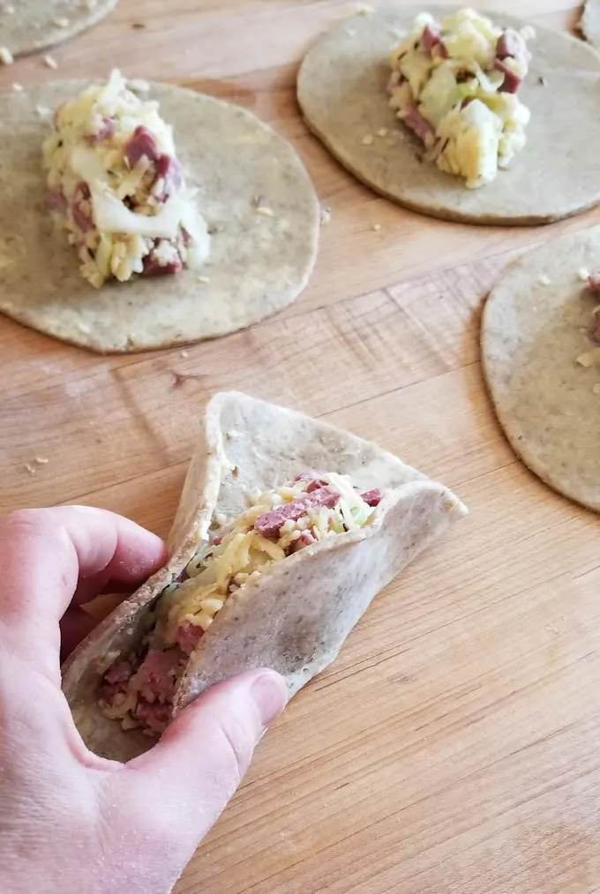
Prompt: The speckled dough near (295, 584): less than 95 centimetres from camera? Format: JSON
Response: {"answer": true}

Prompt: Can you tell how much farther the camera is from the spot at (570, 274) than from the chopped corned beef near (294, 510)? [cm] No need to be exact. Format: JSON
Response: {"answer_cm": 14}

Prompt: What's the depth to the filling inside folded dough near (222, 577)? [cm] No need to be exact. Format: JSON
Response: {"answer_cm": 42}

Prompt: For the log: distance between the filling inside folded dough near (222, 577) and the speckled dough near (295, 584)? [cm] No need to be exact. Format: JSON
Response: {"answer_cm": 2}

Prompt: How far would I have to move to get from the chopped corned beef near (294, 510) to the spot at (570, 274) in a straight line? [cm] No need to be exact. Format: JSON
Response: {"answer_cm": 20}

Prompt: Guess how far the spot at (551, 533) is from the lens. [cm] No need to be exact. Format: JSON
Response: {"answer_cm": 50}

